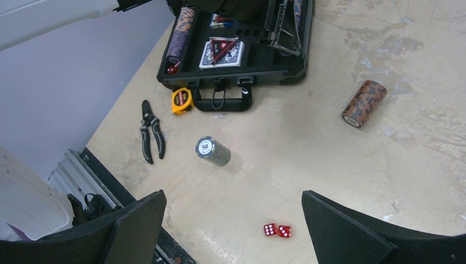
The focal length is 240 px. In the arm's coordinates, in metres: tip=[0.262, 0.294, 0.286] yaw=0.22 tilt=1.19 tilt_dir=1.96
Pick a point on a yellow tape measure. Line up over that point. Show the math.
Yellow tape measure: pixel (182, 98)
Where the gripper would land: (303, 222)
Offset right in the image ~ -0.229 m
Offset up in the image ~ 0.271 m
Image right, in the arm's axes = (cos(yaw), sin(yaw)) = (cos(0.22), sin(0.22)) = (0.976, 0.218)
Image up, in the arm's axes = (-sin(yaw), cos(yaw)) = (-0.218, 0.976)
Move = offset right * image right + offset up * image up = -0.229 * (0.976, 0.218) + 0.271 * (-0.218, 0.976) = (-0.283, 0.215) m
Goal = tip + move = (0.262, 0.294) + (-0.283, 0.215) = (-0.021, 0.509) m
Distance to move = sqrt((-0.283)**2 + 0.215**2) = 0.355 m
Lined up before moving (within 0.02 m)? 0.355 >= 0.02, so no
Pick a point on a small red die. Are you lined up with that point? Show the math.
Small red die: pixel (271, 226)
Where the gripper would land: (303, 222)
Offset right in the image ~ -0.047 m
Offset up in the image ~ -0.006 m
Image right, in the arm's axes = (cos(yaw), sin(yaw)) = (cos(0.22), sin(0.22)) = (0.976, 0.218)
Image up, in the arm's axes = (-sin(yaw), cos(yaw)) = (-0.218, 0.976)
Move = offset right * image right + offset up * image up = -0.047 * (0.976, 0.218) + (-0.006) * (-0.218, 0.976) = (-0.045, -0.016) m
Goal = tip + move = (0.262, 0.294) + (-0.045, -0.016) = (0.217, 0.278) m
Distance to move = sqrt((-0.045)**2 + (-0.016)**2) = 0.048 m
Lined up (within 0.02 m)? 0.048 >= 0.02, so no
